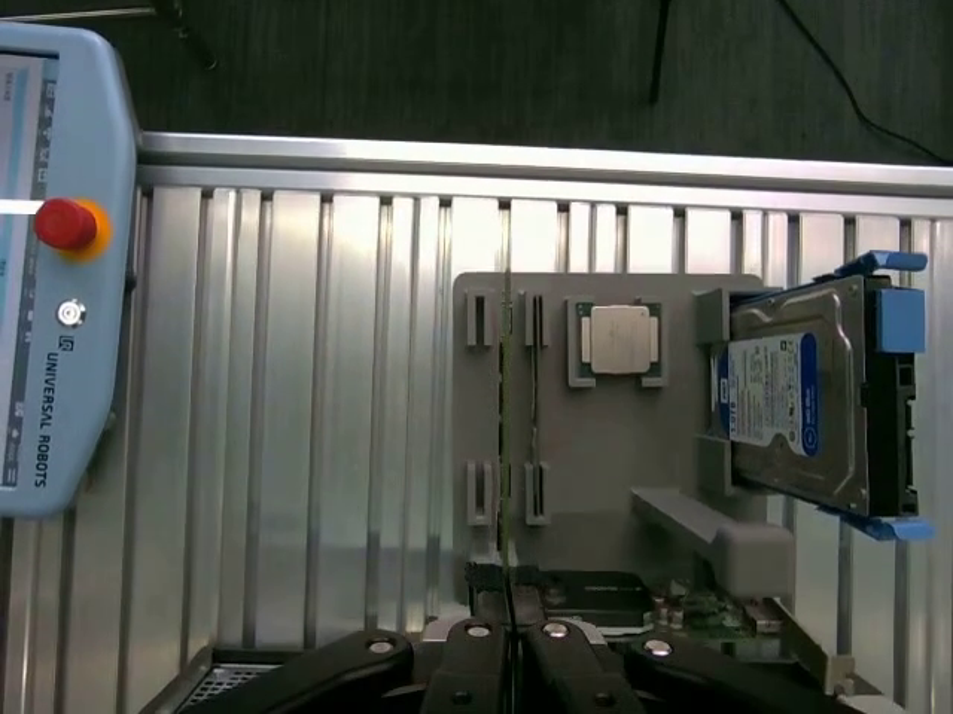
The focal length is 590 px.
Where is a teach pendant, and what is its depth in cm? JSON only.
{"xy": [67, 268], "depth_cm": 34.4}
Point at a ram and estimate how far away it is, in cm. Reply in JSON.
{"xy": [533, 403], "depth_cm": 37.8}
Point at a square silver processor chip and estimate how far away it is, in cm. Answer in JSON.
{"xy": [614, 339], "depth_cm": 37.3}
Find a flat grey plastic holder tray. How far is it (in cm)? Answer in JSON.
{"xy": [626, 460], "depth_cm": 38.4}
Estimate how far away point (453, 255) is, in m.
0.391
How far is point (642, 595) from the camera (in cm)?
32.5
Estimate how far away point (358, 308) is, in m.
0.389
